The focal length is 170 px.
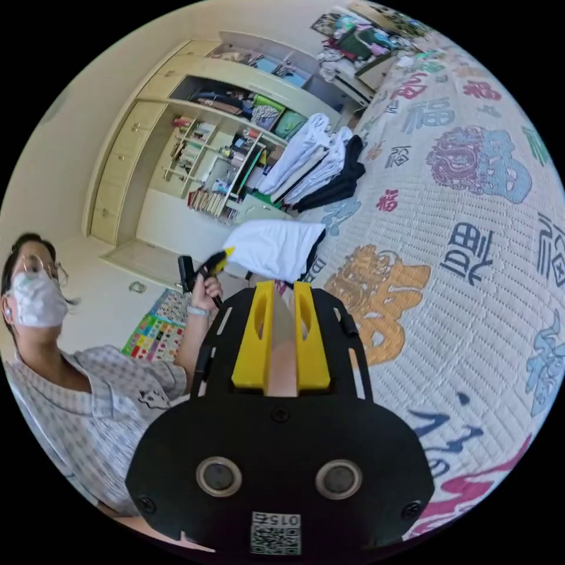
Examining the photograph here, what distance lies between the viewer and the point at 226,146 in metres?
1.90

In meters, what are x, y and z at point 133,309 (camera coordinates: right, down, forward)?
(-1.545, 0.246, 1.338)

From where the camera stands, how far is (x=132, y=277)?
1.64 meters

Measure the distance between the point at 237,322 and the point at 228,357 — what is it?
2.1 centimetres

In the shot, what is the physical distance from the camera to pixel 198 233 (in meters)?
2.59

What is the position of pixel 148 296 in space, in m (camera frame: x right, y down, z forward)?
(-1.553, 0.121, 1.596)

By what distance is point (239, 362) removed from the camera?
0.216 feet

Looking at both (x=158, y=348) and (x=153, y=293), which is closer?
(x=158, y=348)

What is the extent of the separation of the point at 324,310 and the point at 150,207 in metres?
3.36

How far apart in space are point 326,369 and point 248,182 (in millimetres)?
2571

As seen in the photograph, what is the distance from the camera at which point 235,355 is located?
68 mm

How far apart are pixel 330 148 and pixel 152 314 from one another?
6.442 ft

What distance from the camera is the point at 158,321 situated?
1420 mm

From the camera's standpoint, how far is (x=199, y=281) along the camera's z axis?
410 mm

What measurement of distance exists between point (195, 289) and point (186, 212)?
266.8 cm

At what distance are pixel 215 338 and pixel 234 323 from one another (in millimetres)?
13

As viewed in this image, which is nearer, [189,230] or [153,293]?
[153,293]

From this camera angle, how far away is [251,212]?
2.16 metres

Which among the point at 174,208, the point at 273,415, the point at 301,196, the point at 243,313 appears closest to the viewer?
the point at 273,415

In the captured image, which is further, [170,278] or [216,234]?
[216,234]

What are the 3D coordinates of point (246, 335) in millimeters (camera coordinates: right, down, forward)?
(-16, 24, 78)

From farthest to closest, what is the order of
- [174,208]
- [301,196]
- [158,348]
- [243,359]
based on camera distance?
[174,208]
[158,348]
[301,196]
[243,359]

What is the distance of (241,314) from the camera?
8.9 centimetres
